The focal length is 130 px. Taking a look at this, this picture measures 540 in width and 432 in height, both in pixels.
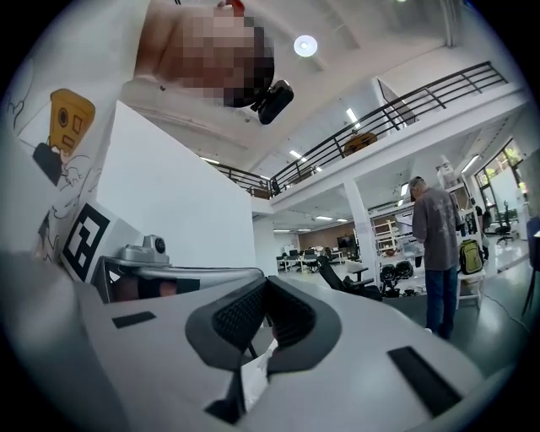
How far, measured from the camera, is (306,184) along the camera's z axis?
3098 millimetres

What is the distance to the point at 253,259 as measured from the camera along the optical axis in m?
1.583

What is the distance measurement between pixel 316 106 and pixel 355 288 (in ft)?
15.335

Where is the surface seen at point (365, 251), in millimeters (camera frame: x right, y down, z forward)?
(1764, 658, 1972)

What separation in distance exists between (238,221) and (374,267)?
7.976ft

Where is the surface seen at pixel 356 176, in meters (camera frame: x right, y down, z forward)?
(1.734, -0.766, 2.203)

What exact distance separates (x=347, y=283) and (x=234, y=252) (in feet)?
5.132

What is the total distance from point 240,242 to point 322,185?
7.583ft

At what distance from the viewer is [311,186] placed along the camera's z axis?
9.977ft

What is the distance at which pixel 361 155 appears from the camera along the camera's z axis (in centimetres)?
205.9

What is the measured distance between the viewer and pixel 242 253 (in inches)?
57.55

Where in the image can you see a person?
(438,240)

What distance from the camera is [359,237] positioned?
2.106m

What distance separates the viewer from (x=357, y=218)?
219.2cm

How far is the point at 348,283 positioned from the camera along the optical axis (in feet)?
4.860
